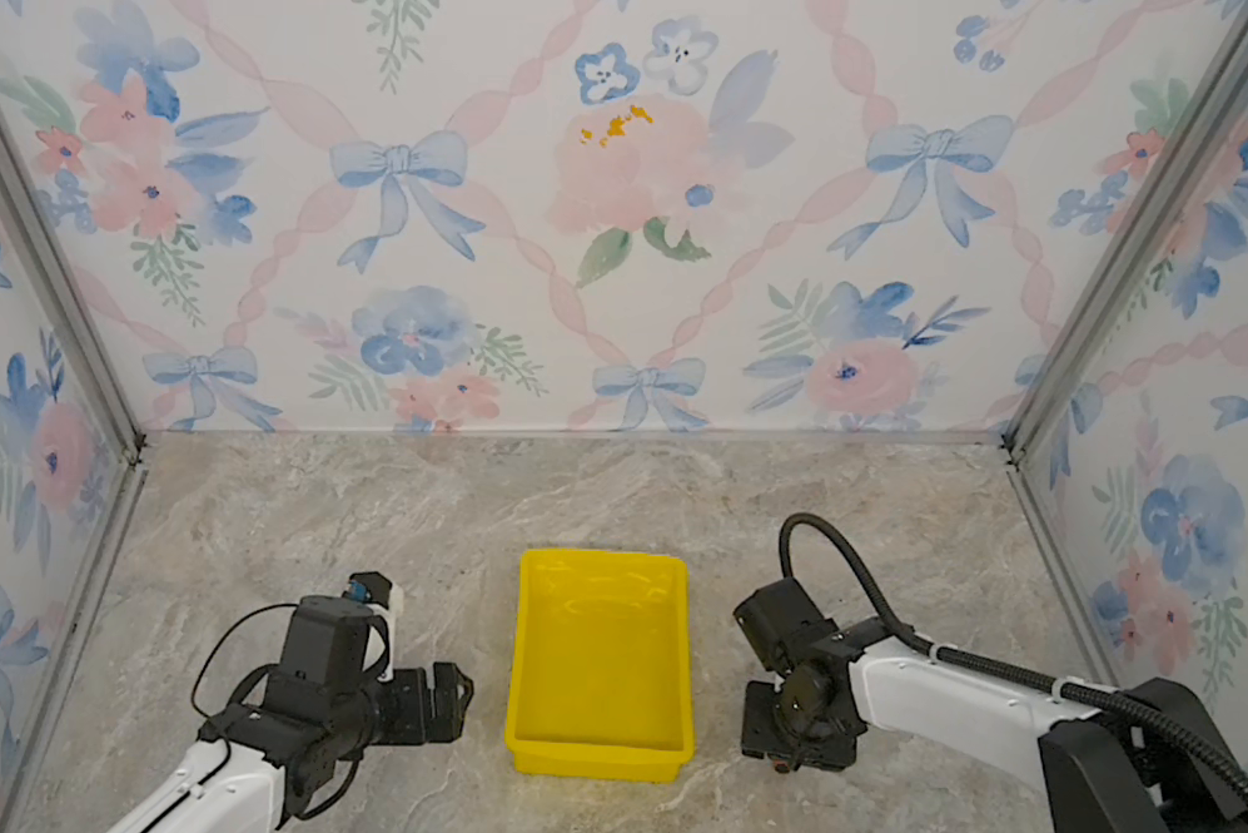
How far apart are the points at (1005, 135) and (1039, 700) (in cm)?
66.6
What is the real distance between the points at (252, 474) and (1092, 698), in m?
0.95
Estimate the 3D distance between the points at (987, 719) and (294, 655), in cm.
46.2
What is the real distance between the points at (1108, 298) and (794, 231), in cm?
36.5
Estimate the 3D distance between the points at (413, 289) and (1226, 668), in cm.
93.1
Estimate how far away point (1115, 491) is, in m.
1.07
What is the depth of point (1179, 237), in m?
0.97
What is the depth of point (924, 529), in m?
1.13
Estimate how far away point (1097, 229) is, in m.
1.02
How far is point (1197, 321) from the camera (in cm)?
95.5
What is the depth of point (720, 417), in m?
1.25
